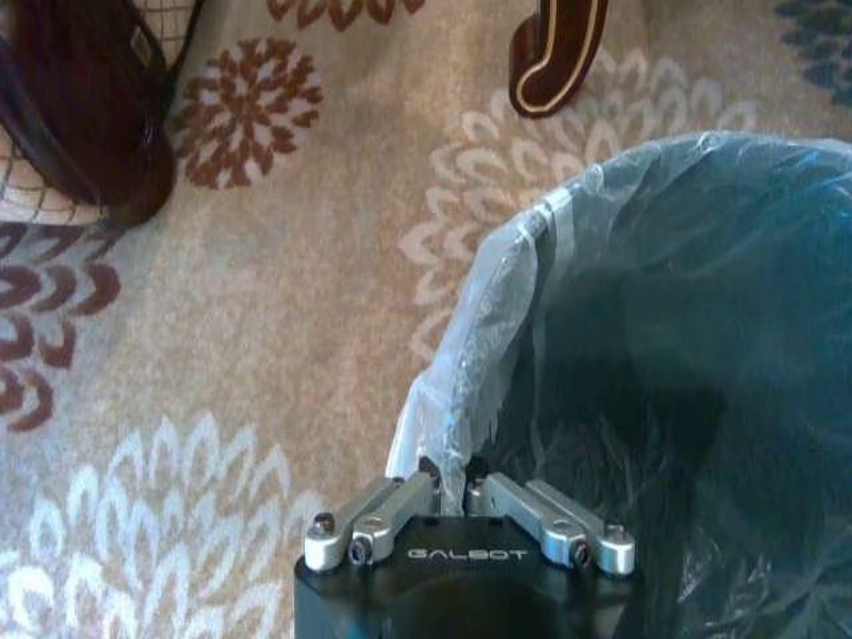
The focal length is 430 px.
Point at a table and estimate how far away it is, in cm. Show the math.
Pixel: (553, 52)
Edges: (511, 49), (591, 63)
Span in pixels = sqrt((591 - 511)**2 + (63 - 49)**2) = 81 px
Real span ~ 9.2 cm
Depth = focal length * real span / span in pixels = 430 * 9.2 / 81 = 48.8 cm
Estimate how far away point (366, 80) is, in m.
0.593
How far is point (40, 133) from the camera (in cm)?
40.4
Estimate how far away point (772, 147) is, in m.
0.180
